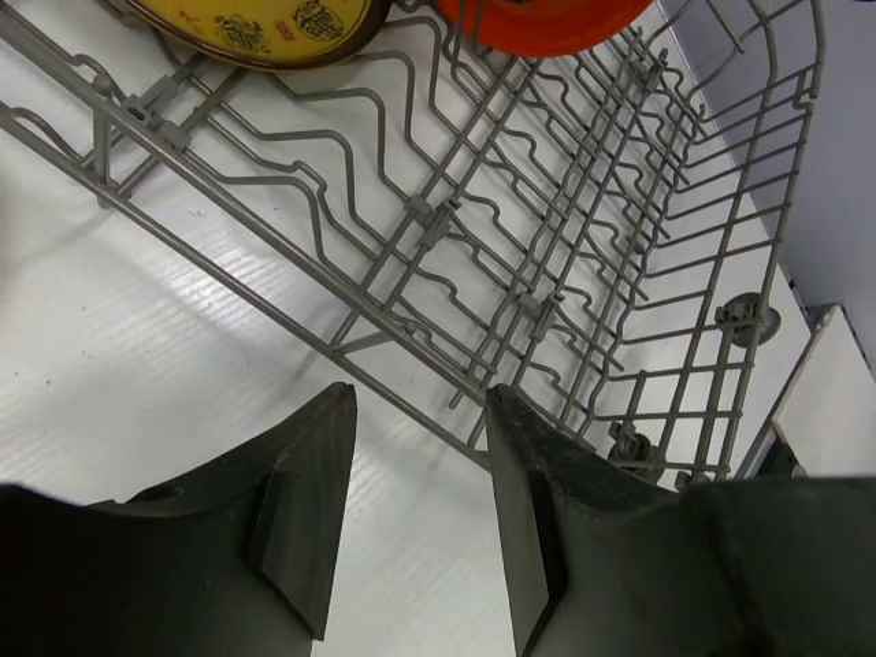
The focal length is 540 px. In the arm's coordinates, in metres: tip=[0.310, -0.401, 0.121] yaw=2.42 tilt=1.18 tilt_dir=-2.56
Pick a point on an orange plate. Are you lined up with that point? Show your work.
Orange plate: pixel (527, 28)
Spot straight below the gripper: (303, 417)
Error right in the image ≈ 0.102 m
Error up in the image ≈ 0.215 m
Image right, in the arm's axes = (cos(yaw), sin(yaw)) = (cos(2.42), sin(2.42)) = (-0.751, 0.661)
Image up, in the arm's axes = (-sin(yaw), cos(yaw)) = (-0.661, -0.751)
Move = error right * image right + error up * image up = 0.102 * (-0.751, 0.661) + 0.215 * (-0.661, -0.751) = (-0.219, -0.094) m
New position = tip + move = (0.310, -0.401) + (-0.219, -0.094) = (0.091, -0.495) m
Length of the move = sqrt((-0.219)^2 + (-0.094)^2) = 0.238 m
Lined up (within 0.02 m)? 0.238 >= 0.02, so no
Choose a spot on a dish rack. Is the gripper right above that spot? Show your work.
Dish rack: pixel (475, 218)
Spot straight below the gripper: (303, 417)
Error right in the image ≈ 0.091 m
Error up in the image ≈ 0.113 m
Image right, in the arm's axes = (cos(yaw), sin(yaw)) = (cos(2.42), sin(2.42)) = (-0.751, 0.661)
Image up, in the arm's axes = (-sin(yaw), cos(yaw)) = (-0.661, -0.751)
Move = error right * image right + error up * image up = 0.091 * (-0.751, 0.661) + 0.113 * (-0.661, -0.751) = (-0.143, -0.025) m
New position = tip + move = (0.310, -0.401) + (-0.143, -0.025) = (0.167, -0.426) m
Length of the move = sqrt((-0.143)^2 + (-0.025)^2) = 0.145 m
Lined up (within 0.02 m)? 0.145 >= 0.02, so no
